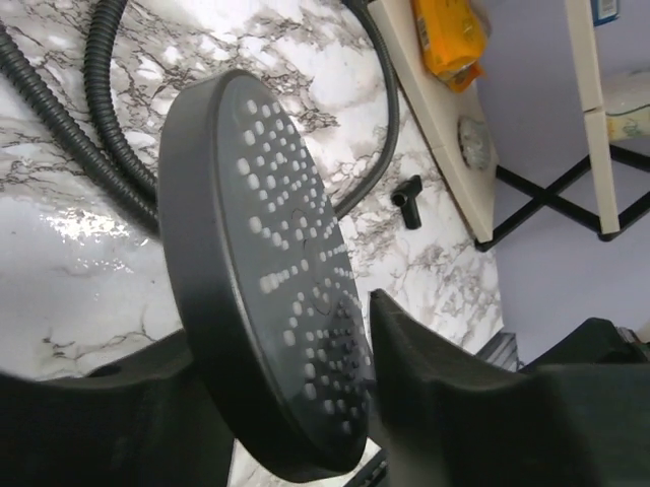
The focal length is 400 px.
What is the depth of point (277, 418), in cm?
7.8
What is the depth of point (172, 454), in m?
0.070
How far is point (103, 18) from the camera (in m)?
0.236
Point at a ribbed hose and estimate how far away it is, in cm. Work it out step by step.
Pixel: (16, 68)
Edge pixels: (58, 143), (78, 126)
Span in the image = sqrt((78 - 58)^2 + (143 - 126)^2) = 26 px
True span ≈ 1.4 cm
Depth = focal length * true span / span in the image = 400 * 1.4 / 26 = 21.5 cm
